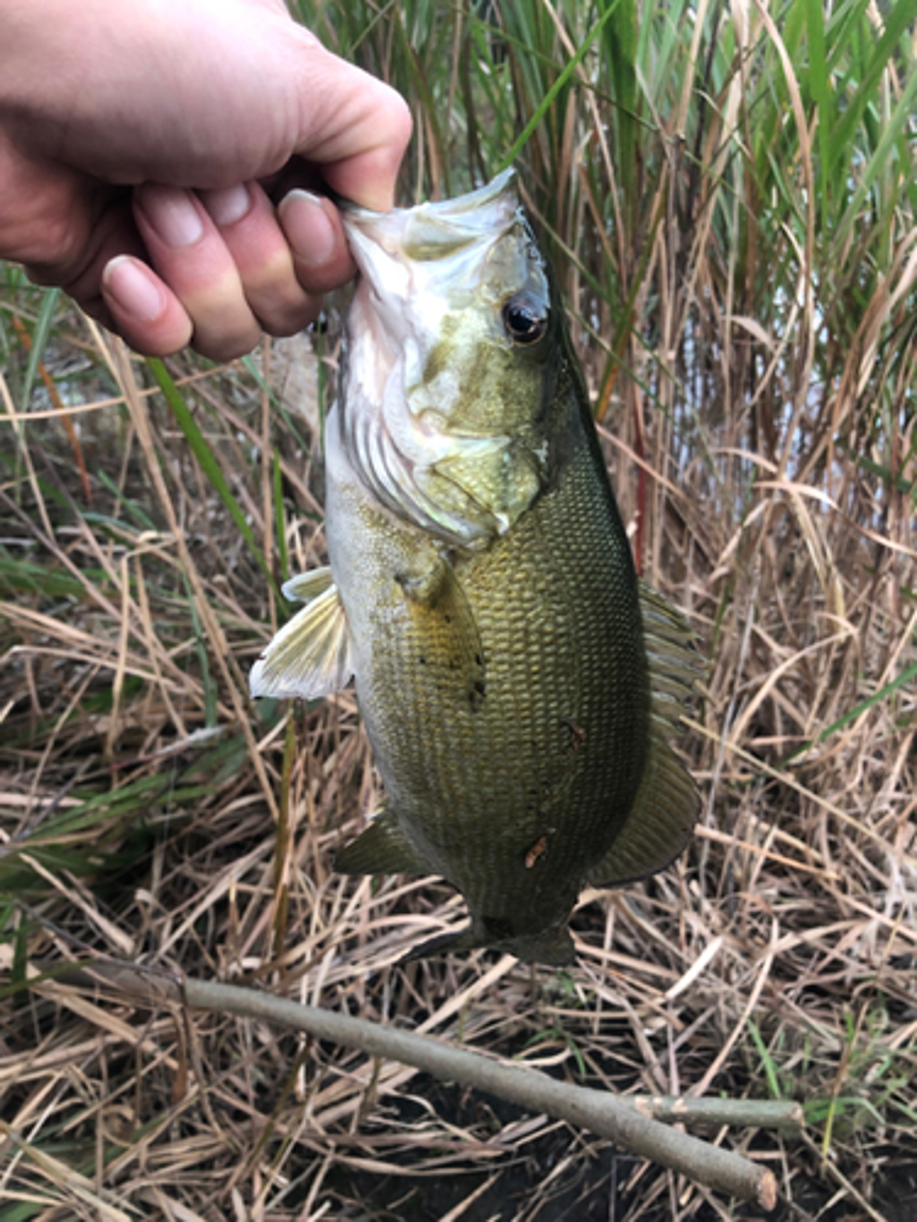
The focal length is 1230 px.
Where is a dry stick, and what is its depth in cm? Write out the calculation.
Location: (497, 1083)
Endpoints: (72, 973), (769, 1171)
Span in pixels = sqrt((769 - 72)^2 + (1171 - 973)^2) = 725 px
Real span ≈ 38.0 cm
Depth = focal length * real span / span in pixels = 1230 * 38.0 / 725 = 64.5 cm
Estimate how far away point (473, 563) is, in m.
0.512
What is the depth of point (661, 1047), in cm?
82.9
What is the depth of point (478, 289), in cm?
49.7
